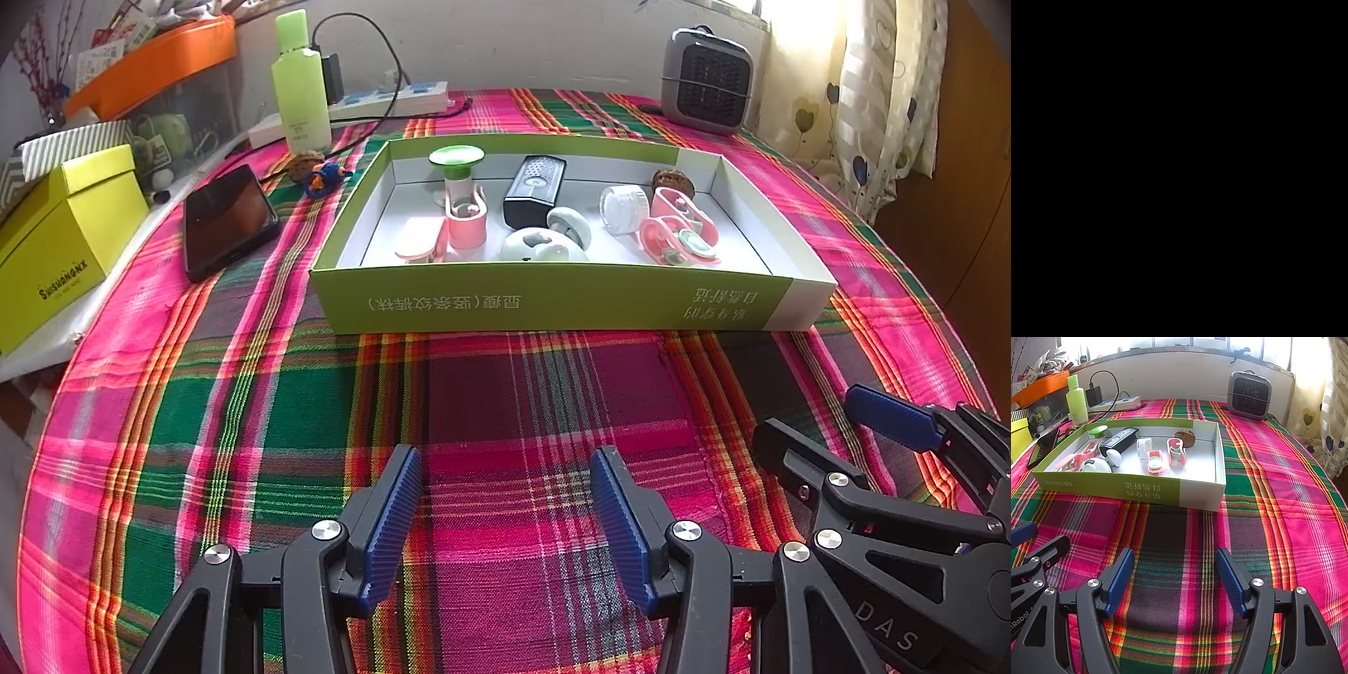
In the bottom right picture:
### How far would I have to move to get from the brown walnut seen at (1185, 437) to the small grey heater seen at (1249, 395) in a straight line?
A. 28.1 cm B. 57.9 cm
A

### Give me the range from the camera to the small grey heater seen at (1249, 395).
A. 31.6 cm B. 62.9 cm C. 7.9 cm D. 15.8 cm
A

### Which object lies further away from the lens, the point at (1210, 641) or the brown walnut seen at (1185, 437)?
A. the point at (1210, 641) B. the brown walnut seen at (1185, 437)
B

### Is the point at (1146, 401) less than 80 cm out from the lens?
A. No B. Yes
B

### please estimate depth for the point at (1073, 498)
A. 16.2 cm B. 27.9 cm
A

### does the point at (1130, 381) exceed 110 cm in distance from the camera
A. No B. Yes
A

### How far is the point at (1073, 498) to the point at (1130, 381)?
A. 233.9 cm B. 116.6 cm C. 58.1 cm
C

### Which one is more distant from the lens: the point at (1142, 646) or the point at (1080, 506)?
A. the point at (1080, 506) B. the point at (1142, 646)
A

